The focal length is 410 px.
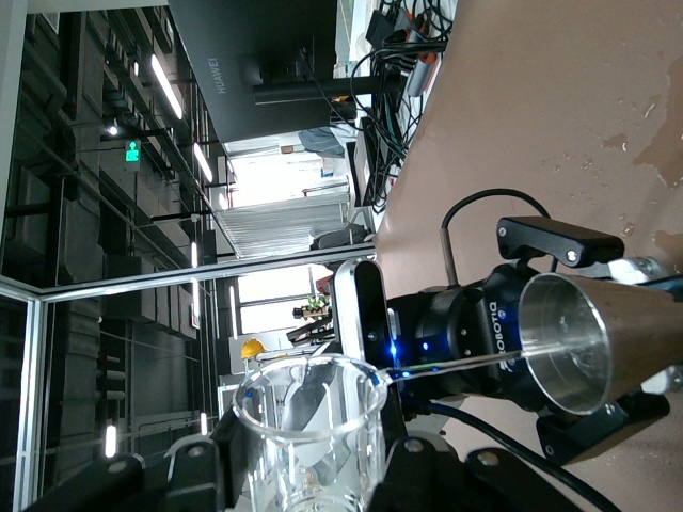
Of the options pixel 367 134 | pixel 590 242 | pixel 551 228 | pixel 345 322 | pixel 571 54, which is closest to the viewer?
pixel 590 242

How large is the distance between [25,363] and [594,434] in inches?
60.94

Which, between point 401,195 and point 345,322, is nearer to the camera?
point 345,322

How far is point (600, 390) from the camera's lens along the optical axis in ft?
0.52

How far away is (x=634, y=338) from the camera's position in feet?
0.48

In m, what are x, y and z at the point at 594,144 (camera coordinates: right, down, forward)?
(0.217, -0.098, 0.355)

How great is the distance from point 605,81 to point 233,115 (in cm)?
89.0

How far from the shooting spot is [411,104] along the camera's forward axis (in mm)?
872

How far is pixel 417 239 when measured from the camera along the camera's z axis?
0.92 m

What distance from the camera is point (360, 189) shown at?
1383 millimetres

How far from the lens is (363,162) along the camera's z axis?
124.5 cm

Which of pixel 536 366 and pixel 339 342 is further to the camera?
pixel 339 342

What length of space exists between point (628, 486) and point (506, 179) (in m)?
0.34

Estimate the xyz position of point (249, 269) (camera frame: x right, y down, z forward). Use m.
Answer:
(-0.328, 0.041, 1.427)

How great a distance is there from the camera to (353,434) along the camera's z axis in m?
0.13

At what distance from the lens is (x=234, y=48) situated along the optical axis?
85.0cm

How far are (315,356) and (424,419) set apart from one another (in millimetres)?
186
